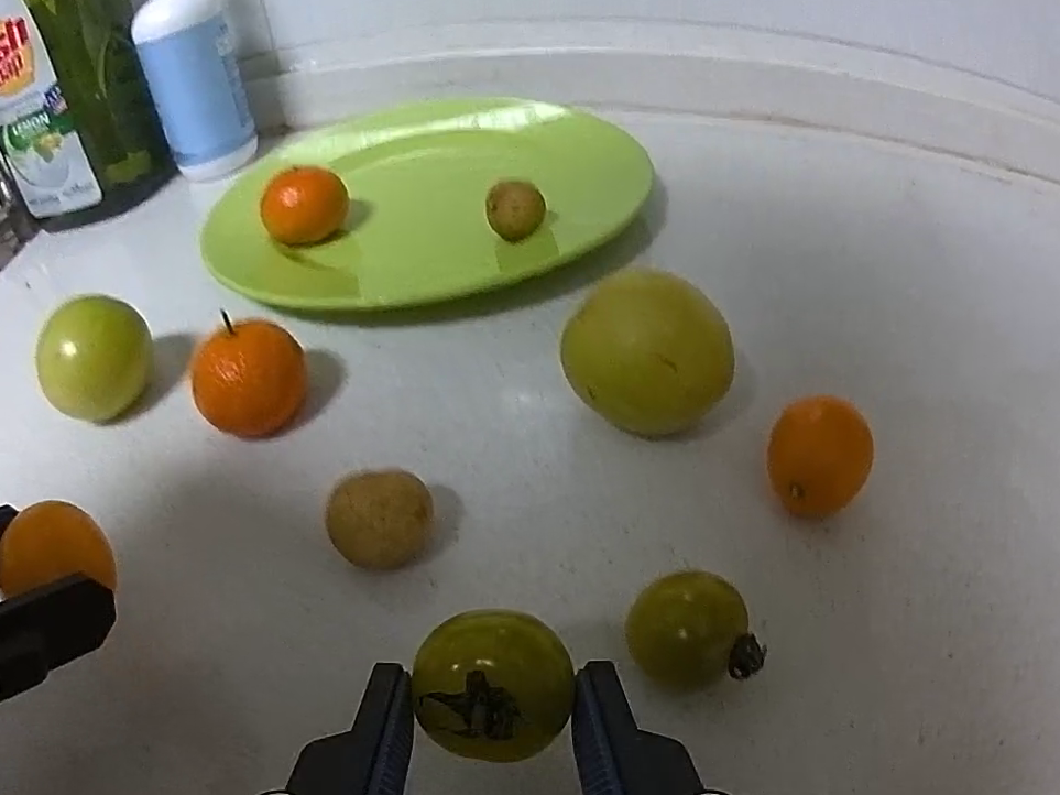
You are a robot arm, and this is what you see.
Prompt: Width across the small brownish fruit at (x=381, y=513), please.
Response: 0.029 meters

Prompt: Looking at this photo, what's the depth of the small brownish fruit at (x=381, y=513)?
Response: 0.172 meters

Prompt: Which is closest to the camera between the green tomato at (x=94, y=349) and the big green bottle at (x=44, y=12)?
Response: The green tomato

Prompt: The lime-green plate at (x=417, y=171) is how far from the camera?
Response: 0.336 meters

